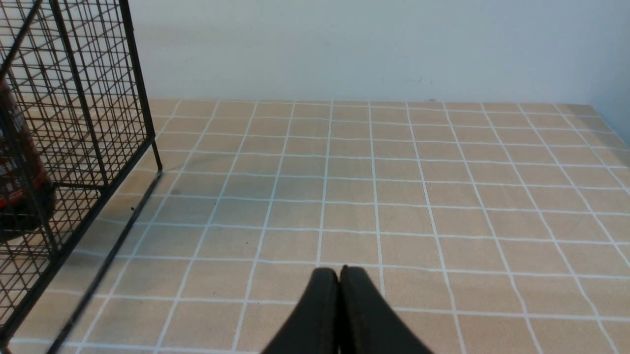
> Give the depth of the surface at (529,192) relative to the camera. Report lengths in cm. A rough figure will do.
44cm, roughly.
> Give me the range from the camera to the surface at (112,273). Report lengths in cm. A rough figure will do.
That's 34cm.
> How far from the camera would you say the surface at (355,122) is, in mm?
Around 551mm.
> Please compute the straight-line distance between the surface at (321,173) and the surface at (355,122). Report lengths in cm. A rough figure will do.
Somewhere around 12cm.
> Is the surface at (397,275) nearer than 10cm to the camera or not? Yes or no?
No.
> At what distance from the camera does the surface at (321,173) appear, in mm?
The depth is 460mm.
